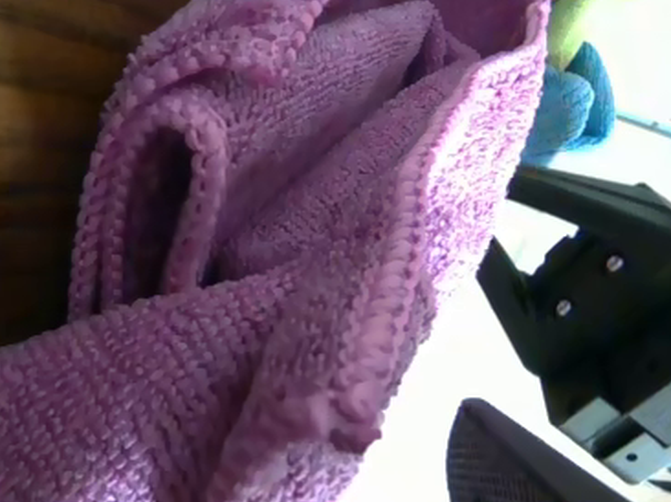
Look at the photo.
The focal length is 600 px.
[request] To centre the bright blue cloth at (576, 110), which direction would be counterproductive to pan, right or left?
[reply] Left.
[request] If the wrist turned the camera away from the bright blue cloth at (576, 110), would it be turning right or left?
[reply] Left.
